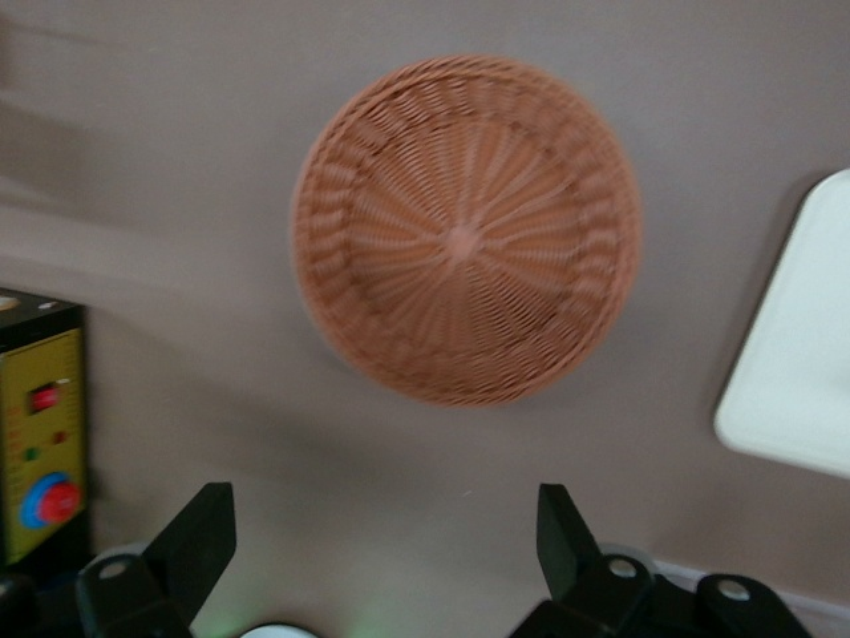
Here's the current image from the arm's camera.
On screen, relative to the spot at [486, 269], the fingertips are lower.
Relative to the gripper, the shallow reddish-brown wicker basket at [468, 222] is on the right.
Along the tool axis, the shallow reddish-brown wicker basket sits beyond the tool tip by 32.7 centimeters.
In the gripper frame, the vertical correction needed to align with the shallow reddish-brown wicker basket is 9.4 centimeters up.
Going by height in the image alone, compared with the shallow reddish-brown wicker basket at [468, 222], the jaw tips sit lower.
